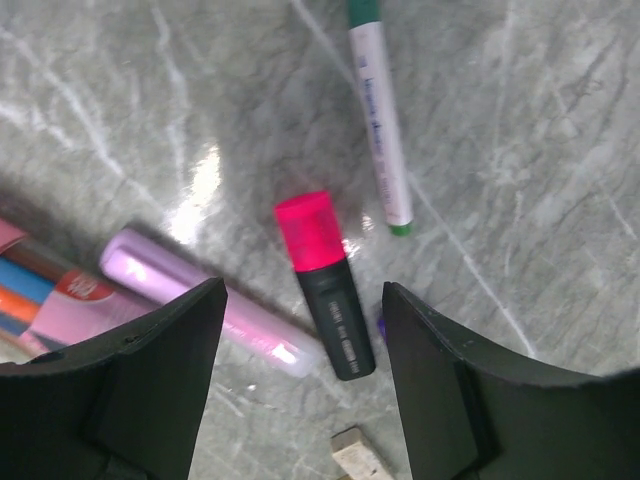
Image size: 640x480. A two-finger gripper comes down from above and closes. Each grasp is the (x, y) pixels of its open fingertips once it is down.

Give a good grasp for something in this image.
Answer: [[207, 325], [374, 277]]

